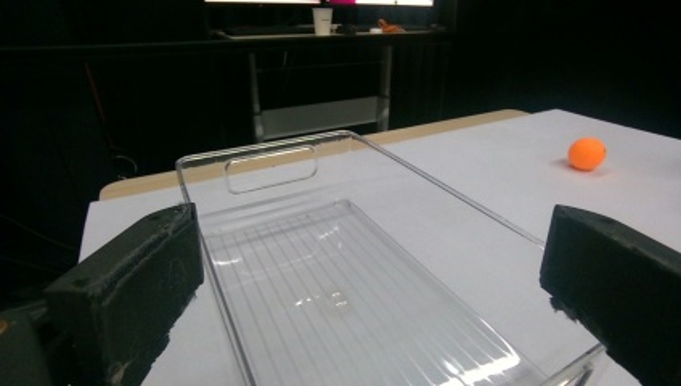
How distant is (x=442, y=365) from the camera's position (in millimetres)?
207

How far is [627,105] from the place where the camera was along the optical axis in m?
0.74

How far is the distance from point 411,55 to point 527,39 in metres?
1.27

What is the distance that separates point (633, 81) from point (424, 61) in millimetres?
1619

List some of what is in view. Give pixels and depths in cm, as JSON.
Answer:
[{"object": "tray", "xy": [336, 282], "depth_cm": 26.9}, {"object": "ball", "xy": [587, 151], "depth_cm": 43.8}]

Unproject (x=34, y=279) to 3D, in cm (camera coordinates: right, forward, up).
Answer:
(-96.4, 108.9, -27.0)

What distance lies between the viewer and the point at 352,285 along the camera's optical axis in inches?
10.46

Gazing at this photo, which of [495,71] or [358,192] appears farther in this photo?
[495,71]

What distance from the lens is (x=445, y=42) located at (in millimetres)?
1416

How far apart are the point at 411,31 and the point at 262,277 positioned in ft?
4.60

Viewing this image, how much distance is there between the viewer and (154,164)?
1477mm

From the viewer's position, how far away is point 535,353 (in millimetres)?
216

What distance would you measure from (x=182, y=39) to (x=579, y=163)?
4.382 ft

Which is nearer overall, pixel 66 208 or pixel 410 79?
pixel 66 208

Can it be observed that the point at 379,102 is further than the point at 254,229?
Yes

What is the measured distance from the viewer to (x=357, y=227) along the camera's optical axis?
335 millimetres

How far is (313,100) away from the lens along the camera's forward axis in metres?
2.06

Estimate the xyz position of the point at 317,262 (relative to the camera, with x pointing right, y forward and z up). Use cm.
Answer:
(-1.9, 29.0, -5.8)
